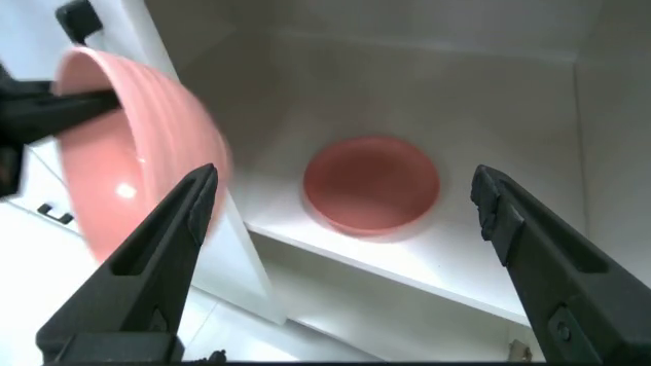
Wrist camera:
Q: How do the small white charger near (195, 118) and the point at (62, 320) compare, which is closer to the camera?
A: Not in view.
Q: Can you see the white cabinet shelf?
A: Yes.
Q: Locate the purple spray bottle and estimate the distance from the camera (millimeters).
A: No purple spray bottle in view.
